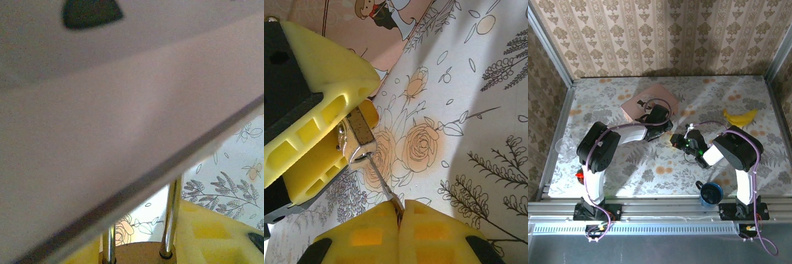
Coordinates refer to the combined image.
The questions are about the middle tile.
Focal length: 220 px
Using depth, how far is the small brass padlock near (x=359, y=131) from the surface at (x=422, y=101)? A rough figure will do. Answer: 4 cm
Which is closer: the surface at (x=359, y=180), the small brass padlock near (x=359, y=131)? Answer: The small brass padlock near (x=359, y=131)
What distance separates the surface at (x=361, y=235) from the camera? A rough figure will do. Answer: 7 cm
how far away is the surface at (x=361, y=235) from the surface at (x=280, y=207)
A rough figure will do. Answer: 5 cm
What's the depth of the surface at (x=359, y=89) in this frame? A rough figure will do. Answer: 8 cm
